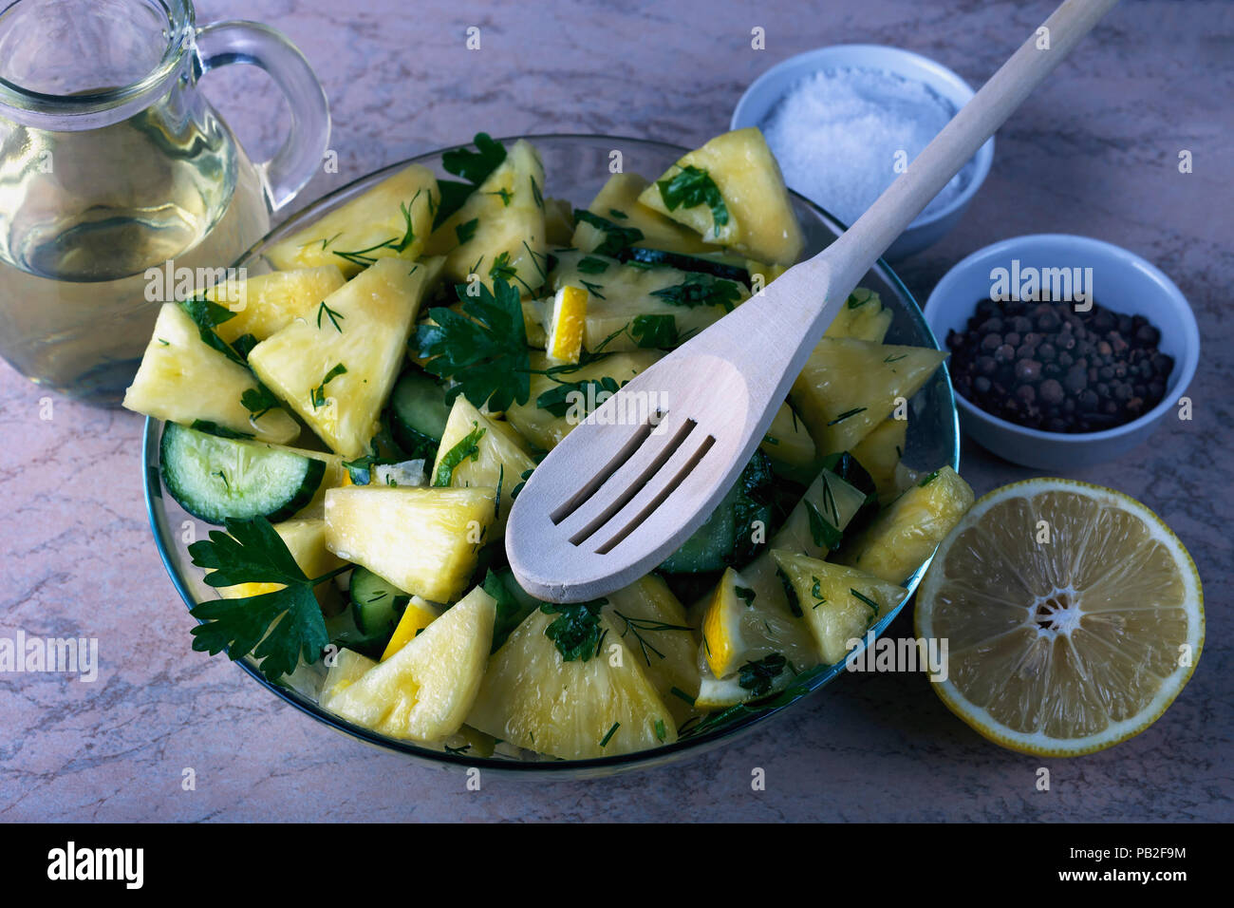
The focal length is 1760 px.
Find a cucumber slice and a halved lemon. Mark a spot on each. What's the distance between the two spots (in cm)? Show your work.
Cucumber slice: pixel (235, 476), depth: about 41.2 cm
Halved lemon: pixel (1061, 616), depth: about 43.0 cm
Offset in the image plane: about 20.1 cm
Depth offset = 43.0 - 41.2 = 1.8 cm
Total distance = sqrt(offset in the image plane^2 + depth offset^2) = sqrt(20.1^2 + 1.8^2) = 20.2 cm
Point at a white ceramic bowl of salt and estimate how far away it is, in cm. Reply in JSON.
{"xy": [863, 131], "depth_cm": 51.7}
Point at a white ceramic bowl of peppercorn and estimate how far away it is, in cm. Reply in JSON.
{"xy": [1064, 348], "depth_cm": 47.7}
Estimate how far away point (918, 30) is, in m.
0.57
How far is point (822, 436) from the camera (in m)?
0.42
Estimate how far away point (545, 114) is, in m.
0.55
